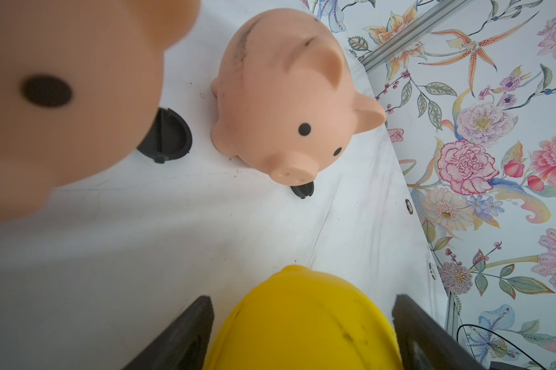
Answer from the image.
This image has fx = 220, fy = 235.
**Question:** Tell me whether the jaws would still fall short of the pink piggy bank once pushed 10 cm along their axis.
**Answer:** no

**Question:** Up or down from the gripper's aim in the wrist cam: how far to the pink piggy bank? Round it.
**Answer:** 7 cm up

